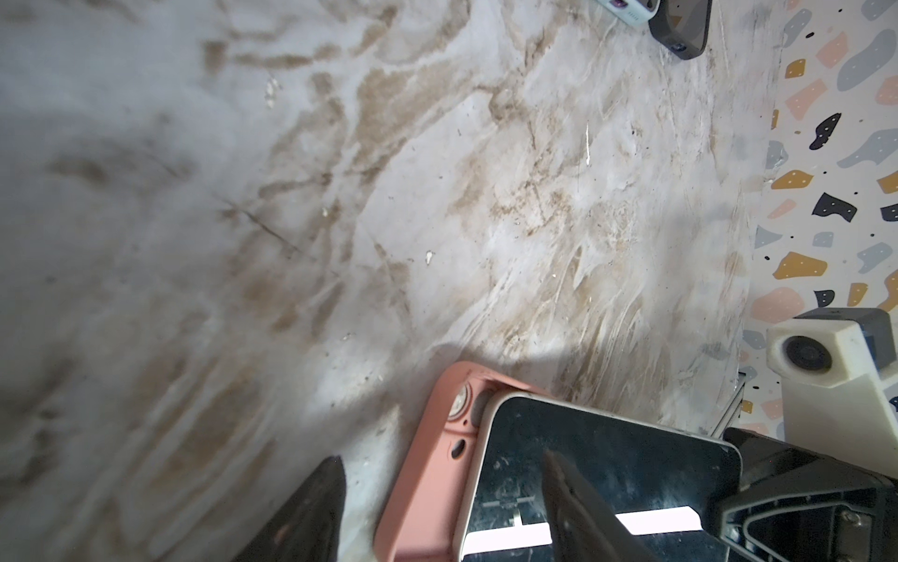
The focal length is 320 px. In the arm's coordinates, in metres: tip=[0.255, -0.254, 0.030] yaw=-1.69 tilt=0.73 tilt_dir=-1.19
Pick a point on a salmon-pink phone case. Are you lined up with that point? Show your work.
Salmon-pink phone case: pixel (416, 528)
Where the gripper would land if lowered vertically: (401, 444)
Error right in the image: about 0.004 m
Error up in the image: about -0.031 m
Image right, in the arm's axes = (cos(yaw), sin(yaw)) = (cos(-1.69), sin(-1.69)) = (-0.119, -0.993)
Image up, in the arm's axes = (-sin(yaw), cos(yaw)) = (0.993, -0.119)
Move = error right * image right + error up * image up = 0.004 * (-0.119, -0.993) + (-0.031) * (0.993, -0.119) = (-0.031, 0.000) m
Target = tip + move = (0.255, -0.254) + (-0.031, 0.000) = (0.224, -0.254) m
Length of the move = sqrt((-0.031)^2 + 0.000^2) = 0.031 m
Lined up (within 0.02 m)? 0.031 >= 0.02, so no
